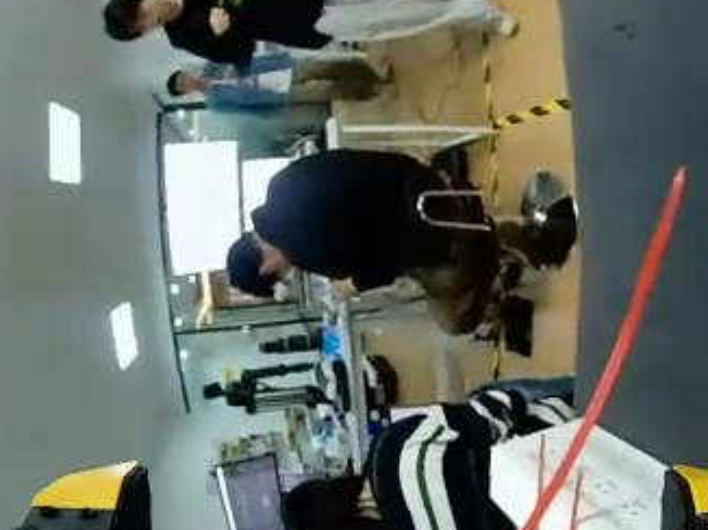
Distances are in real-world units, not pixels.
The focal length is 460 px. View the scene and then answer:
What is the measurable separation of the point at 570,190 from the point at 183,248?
1672mm

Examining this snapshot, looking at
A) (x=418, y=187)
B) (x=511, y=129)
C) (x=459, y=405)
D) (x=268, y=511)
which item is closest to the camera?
(x=459, y=405)

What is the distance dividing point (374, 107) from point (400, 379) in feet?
7.741

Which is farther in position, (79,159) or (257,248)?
(79,159)

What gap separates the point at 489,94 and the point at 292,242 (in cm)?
123.9

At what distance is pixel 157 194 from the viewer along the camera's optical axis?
5.528 metres

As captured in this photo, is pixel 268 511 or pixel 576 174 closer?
pixel 576 174

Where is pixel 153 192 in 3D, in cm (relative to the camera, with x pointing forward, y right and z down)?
(539.5, -257.4, -92.5)

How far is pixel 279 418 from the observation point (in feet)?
16.406

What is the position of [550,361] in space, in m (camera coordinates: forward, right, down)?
(1.704, 0.790, 0.393)

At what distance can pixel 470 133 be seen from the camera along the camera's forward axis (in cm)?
193.5

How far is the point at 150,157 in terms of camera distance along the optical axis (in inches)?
206.90

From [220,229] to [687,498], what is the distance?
2.142 metres

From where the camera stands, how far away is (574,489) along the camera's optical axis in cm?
28.9

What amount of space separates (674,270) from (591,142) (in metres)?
0.144

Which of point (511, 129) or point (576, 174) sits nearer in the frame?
point (576, 174)

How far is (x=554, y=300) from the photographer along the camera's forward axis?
1644mm

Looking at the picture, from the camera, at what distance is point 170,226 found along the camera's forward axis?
6.605 feet

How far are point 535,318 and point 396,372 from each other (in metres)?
2.258

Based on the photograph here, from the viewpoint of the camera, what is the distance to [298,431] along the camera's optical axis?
441.4 centimetres

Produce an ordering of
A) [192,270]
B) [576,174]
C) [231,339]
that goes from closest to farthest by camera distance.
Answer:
[576,174] < [192,270] < [231,339]

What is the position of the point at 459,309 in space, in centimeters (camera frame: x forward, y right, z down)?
(153.4, 35.9, 15.2)

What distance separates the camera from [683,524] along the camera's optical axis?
0.060 m
